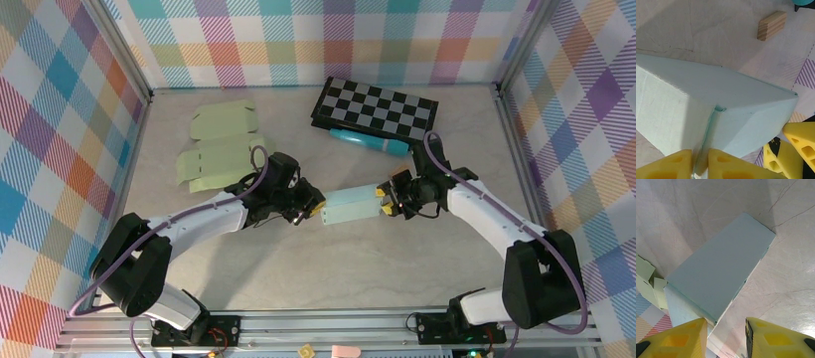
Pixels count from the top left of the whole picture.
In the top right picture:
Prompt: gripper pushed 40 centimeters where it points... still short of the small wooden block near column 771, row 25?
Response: nope

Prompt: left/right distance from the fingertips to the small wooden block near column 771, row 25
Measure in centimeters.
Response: Roughly 11.1 centimeters to the right for the small wooden block near column 771, row 25.

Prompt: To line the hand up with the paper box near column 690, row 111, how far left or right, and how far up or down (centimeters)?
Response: You'd go 0.4 centimeters to the left and 2.0 centimeters up.

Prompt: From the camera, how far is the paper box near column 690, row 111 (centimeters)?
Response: The camera is 9.4 centimeters from the paper box near column 690, row 111.

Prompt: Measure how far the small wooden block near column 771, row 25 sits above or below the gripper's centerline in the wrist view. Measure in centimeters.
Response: Estimate: 2.9 centimeters up.

